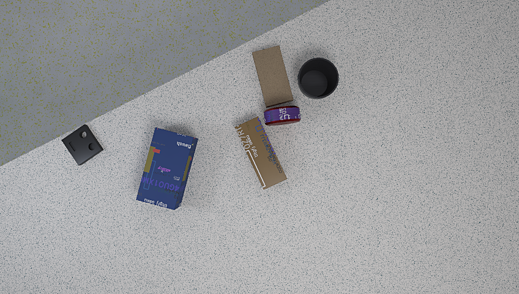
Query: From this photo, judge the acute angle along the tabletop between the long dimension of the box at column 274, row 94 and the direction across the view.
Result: Approx. 75°
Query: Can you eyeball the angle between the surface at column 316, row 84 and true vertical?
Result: Approx. 90°
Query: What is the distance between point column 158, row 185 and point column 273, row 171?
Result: Approx. 266 millimeters
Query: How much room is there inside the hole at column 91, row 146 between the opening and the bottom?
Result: Approx. 8 millimeters
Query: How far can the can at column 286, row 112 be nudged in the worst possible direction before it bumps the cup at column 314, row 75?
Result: Approx. 31 millimeters
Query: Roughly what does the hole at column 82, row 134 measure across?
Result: Approx. 17 millimeters
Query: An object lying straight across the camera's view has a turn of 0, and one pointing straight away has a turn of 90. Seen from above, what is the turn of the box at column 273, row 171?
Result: Approx. 65°
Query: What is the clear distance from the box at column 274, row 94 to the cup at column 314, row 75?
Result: Approx. 20 millimeters
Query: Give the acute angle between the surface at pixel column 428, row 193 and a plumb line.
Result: Approx. 90°
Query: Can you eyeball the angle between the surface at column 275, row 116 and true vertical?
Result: Approx. 64°
